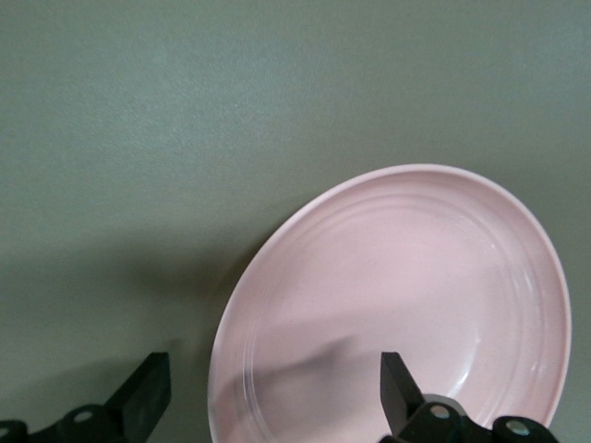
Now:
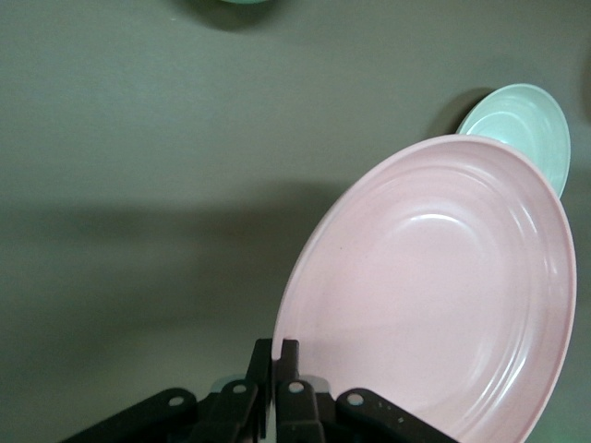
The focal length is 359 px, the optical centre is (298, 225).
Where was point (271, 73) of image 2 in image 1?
out of view
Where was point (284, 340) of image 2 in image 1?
on the gripper
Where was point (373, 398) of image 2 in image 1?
on the gripper
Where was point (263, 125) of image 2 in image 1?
out of view
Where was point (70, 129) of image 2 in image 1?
out of view
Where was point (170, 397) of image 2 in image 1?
on the gripper
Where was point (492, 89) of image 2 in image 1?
out of view
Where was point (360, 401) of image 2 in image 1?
on the gripper
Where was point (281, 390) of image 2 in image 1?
on the gripper
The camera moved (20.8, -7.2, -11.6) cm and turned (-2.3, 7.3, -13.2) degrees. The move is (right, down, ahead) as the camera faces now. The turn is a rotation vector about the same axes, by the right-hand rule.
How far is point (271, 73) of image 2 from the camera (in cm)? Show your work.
Match in image 1: out of view, so can't triangulate
Estimated depth ≈ 32.5 cm
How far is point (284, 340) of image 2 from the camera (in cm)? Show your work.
Match in image 1: it moves with the camera, so can't triangulate
Estimated depth ≈ 15.7 cm
